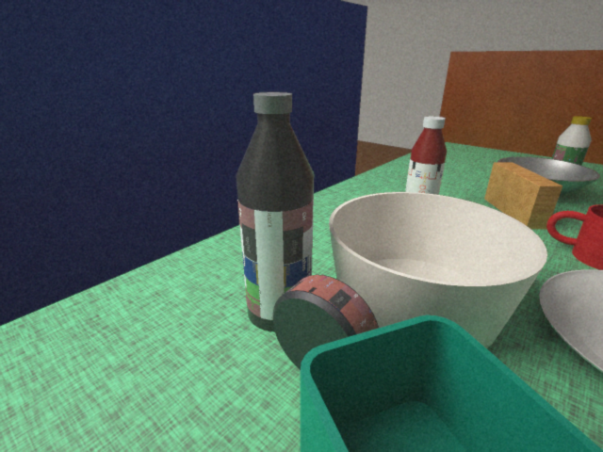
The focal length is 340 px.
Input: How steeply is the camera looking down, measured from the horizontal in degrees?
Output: 26
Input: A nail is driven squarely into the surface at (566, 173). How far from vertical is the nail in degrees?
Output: 47
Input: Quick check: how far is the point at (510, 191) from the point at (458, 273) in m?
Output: 0.254
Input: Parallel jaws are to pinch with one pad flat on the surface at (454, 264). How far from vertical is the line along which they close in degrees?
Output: 80
